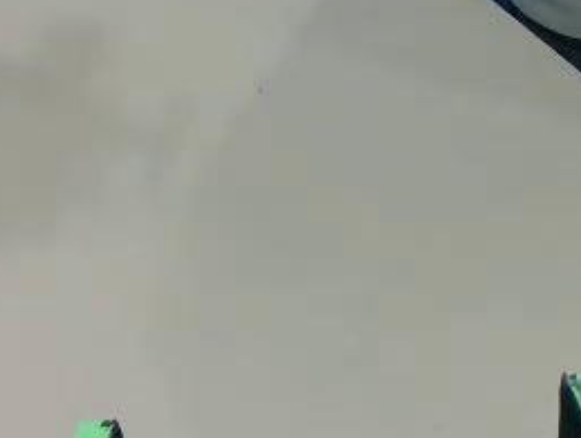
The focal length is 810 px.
> Of pixel (566, 37) and pixel (308, 124), which sits deeper in the scene?
Pixel (566, 37) is more distant.
> From where the camera stands, is pixel (532, 23) or pixel (335, 37) closer?
It looks like pixel (335, 37) is nearer.
> How far off is pixel (207, 189) from whoever took this picture?
The camera is 53.6 cm from pixel (207, 189).
> Please estimate how far pixel (254, 331) lies from pixel (308, 124).
About 14.7 cm.
